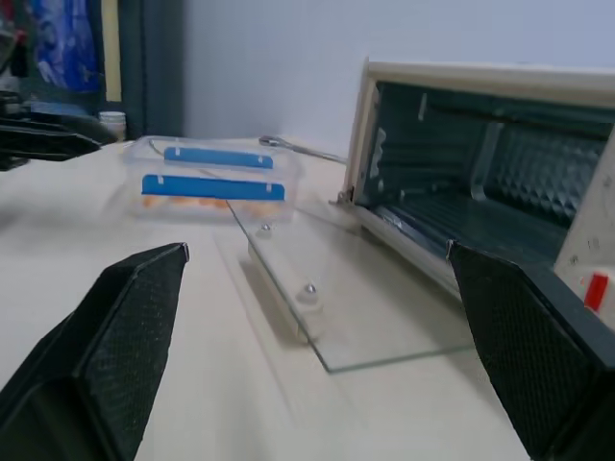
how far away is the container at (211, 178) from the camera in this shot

About 41cm from the camera.

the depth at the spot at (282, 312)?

I'd say 29cm.

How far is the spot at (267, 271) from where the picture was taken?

Roughly 32cm from the viewpoint.

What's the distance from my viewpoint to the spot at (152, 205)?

The camera is 43cm from the spot at (152, 205).

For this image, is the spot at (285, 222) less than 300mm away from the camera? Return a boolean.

False

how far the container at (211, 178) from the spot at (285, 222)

Straight line: 11cm.

